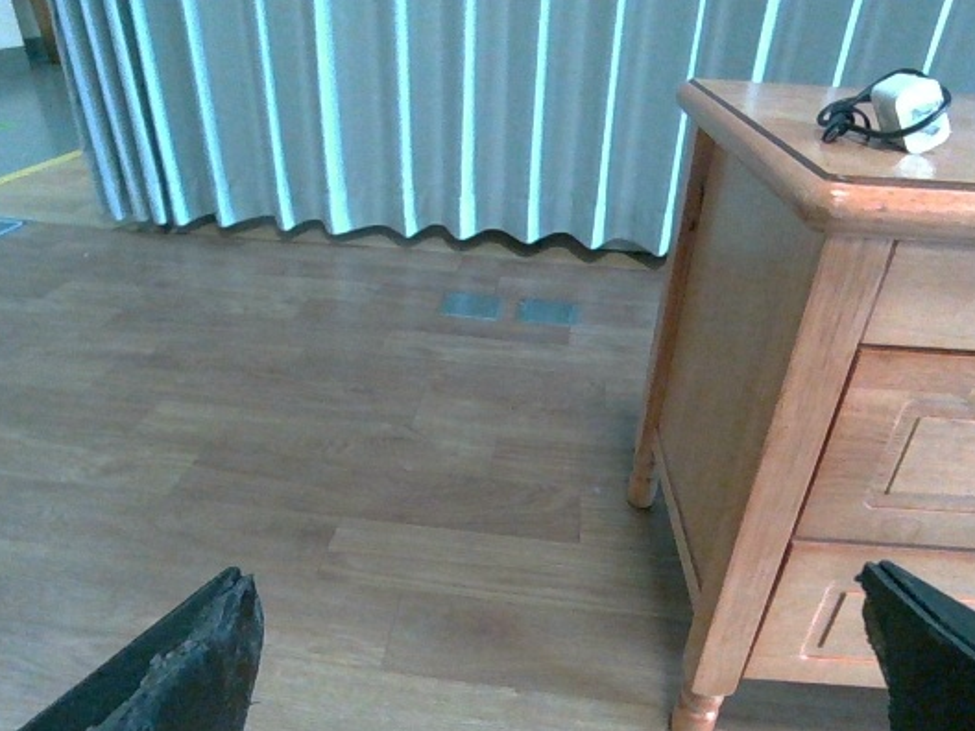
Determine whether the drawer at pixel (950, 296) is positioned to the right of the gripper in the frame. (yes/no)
yes
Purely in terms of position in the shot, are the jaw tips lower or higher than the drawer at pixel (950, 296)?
lower
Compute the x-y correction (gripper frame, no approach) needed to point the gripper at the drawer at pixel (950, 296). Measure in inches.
right: 9.9 in / down: 2.4 in
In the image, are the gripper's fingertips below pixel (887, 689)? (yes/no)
no
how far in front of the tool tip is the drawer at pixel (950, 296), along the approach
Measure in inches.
12.5 in
